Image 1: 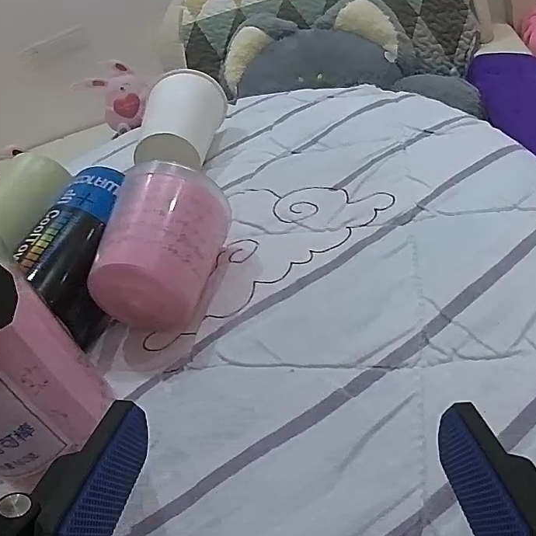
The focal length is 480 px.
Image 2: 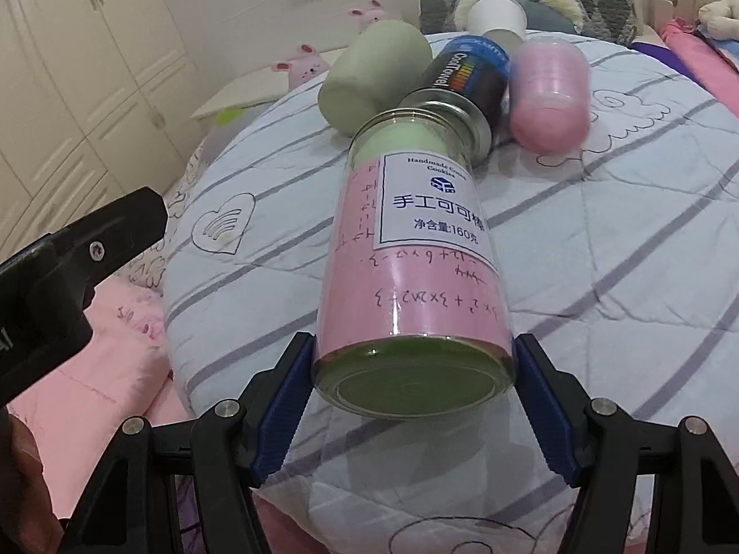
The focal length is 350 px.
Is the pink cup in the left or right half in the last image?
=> right
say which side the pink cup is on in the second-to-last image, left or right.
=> left
